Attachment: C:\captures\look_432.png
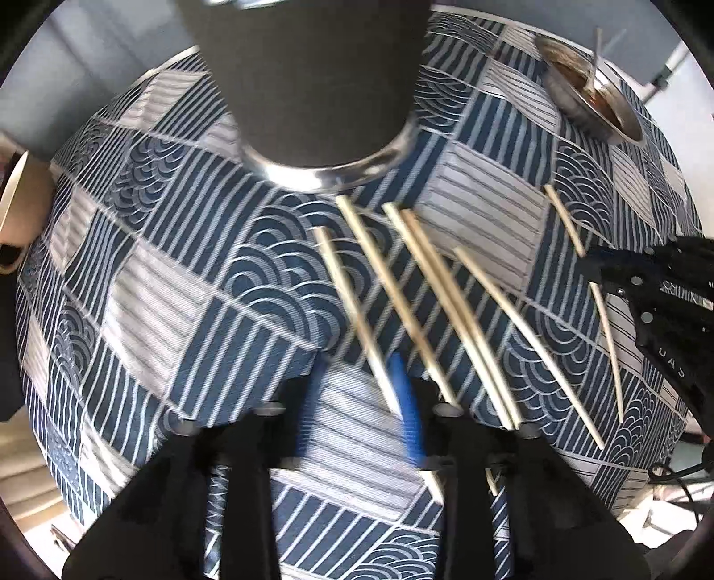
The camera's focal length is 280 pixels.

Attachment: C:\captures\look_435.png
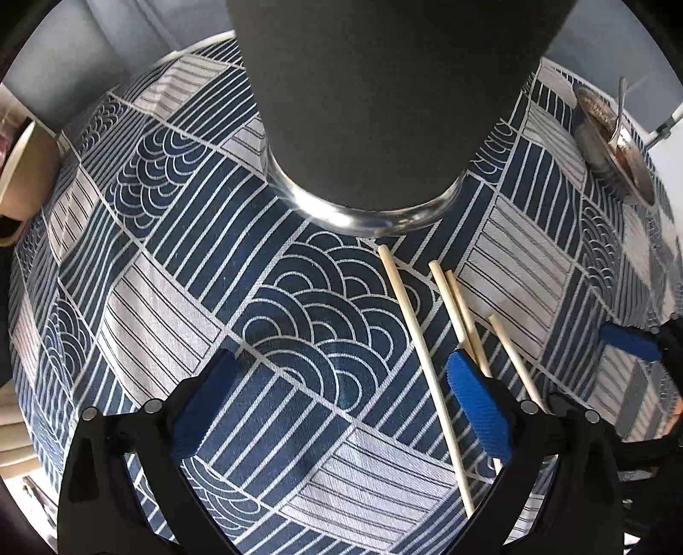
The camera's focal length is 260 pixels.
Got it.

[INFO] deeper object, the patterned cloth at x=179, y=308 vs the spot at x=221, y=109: spot at x=221, y=109
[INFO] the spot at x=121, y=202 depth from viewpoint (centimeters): 12.1
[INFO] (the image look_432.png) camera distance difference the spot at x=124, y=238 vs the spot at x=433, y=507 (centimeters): 2.6
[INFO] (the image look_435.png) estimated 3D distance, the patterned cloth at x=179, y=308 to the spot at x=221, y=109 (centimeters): 12.9
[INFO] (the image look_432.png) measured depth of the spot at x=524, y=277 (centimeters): 11.8
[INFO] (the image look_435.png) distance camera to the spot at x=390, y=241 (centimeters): 11.8
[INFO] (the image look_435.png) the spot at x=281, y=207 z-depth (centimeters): 12.0
